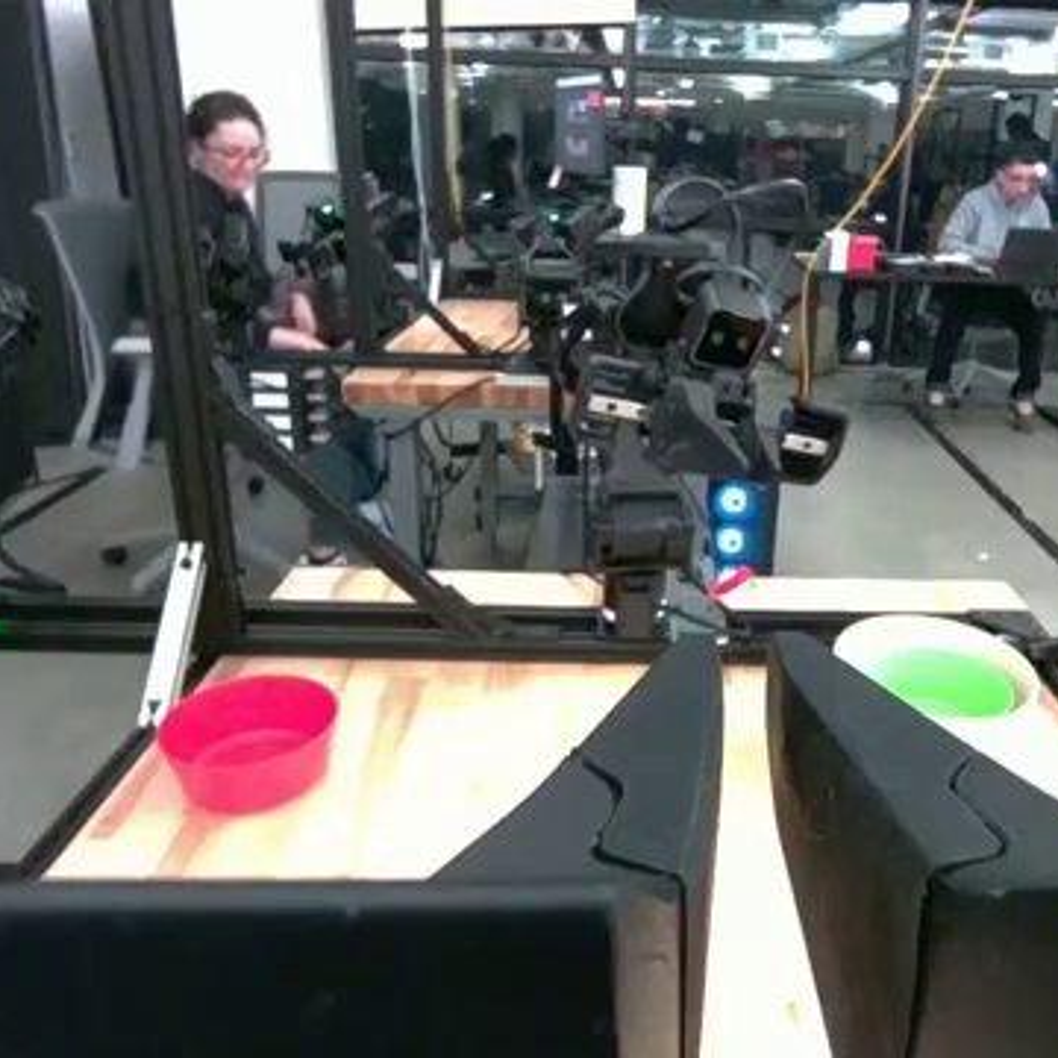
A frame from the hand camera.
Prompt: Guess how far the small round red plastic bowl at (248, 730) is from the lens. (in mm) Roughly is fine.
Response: 718 mm from the camera.

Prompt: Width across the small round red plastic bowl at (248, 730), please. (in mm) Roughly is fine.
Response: About 121 mm.

